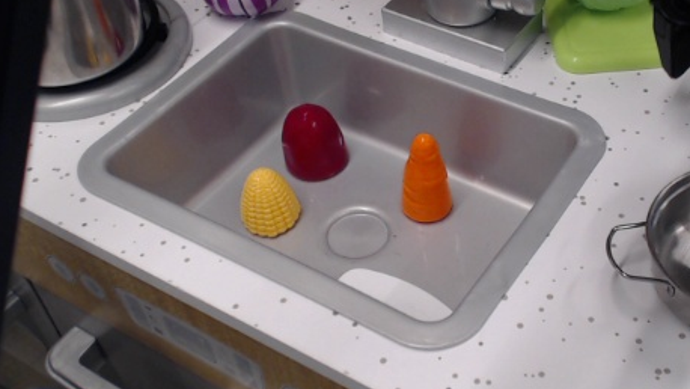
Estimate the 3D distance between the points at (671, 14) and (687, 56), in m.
0.041
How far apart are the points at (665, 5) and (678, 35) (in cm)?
2.0
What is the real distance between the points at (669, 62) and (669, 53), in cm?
0.8
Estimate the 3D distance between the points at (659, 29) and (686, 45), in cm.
2.1
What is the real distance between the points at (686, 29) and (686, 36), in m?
0.006
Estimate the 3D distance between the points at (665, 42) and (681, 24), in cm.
1.9
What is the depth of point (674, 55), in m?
0.501
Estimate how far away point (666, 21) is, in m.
0.483
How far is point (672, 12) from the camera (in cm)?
48.0
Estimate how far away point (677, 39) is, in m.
0.493
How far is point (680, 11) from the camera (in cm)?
48.0
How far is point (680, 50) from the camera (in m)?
0.502
